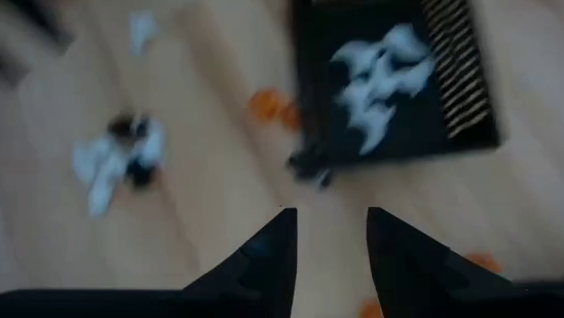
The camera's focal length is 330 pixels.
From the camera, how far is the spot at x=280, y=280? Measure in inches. 2.9 in
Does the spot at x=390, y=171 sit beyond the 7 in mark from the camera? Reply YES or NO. YES
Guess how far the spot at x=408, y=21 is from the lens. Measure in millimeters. 253 mm
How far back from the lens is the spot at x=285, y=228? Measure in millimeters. 88 mm
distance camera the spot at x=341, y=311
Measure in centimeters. 22.5 cm
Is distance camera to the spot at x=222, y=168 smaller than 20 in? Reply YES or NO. YES
